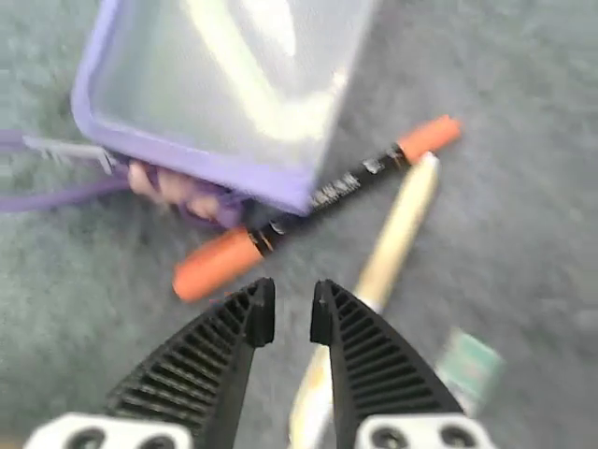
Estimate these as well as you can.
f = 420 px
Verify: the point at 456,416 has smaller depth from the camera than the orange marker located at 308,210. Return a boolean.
true
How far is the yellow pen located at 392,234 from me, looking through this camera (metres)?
around 0.177 metres
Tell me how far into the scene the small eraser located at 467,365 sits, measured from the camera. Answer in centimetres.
around 16.2 centimetres
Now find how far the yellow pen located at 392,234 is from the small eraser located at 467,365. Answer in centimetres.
around 5.8 centimetres
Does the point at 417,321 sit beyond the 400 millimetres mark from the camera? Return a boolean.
false
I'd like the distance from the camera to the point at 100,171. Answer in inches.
around 8.0 inches
